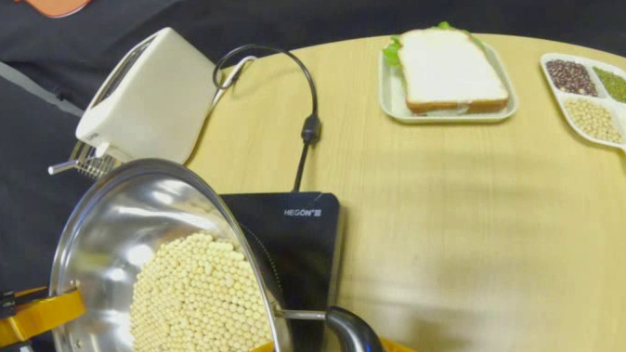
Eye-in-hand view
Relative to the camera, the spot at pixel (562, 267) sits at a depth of 18.1cm.
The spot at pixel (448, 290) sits 21.5cm from the camera.
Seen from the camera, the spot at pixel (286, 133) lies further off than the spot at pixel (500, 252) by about 15.8cm.
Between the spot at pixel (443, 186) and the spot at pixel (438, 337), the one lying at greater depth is the spot at pixel (443, 186).
